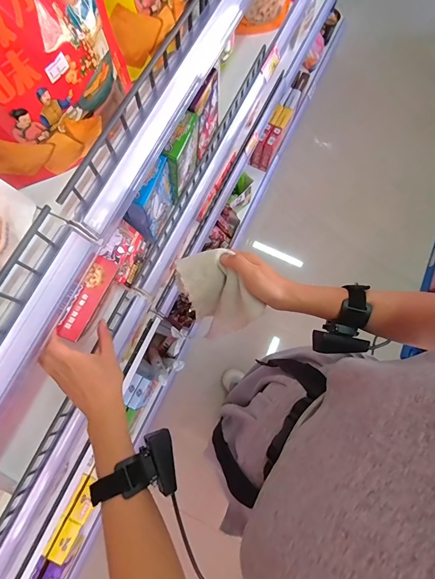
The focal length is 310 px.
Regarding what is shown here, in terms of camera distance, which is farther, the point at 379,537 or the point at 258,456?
the point at 258,456

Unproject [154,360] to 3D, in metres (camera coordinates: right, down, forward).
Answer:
(-0.216, 0.243, 1.081)

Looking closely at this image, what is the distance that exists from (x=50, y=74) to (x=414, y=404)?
0.367 m

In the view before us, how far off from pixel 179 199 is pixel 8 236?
36.7 centimetres

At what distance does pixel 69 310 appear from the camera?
14.49 inches

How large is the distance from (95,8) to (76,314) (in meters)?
0.295

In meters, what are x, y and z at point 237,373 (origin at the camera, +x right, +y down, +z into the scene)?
(0.081, 0.347, 1.289)

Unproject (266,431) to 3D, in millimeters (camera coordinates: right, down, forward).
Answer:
(63, 183, 404)

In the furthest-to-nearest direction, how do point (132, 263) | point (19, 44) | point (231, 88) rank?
1. point (231, 88)
2. point (132, 263)
3. point (19, 44)

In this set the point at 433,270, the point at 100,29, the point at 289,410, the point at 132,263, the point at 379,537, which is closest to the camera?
the point at 379,537

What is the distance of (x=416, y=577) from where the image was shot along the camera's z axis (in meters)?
0.164

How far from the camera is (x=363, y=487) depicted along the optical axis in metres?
0.214

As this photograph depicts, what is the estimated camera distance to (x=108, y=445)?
350 mm

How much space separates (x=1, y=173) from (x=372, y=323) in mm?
449

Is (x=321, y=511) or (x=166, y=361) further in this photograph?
(x=166, y=361)

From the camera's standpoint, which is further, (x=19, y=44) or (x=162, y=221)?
(x=162, y=221)

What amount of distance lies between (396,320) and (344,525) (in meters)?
0.265

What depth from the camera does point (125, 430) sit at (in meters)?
0.363

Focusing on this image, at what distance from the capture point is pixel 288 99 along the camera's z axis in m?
1.267

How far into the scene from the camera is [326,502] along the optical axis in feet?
0.749

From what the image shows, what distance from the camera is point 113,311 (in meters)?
0.542

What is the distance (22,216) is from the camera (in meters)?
0.297

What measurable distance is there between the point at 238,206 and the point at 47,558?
1.287m
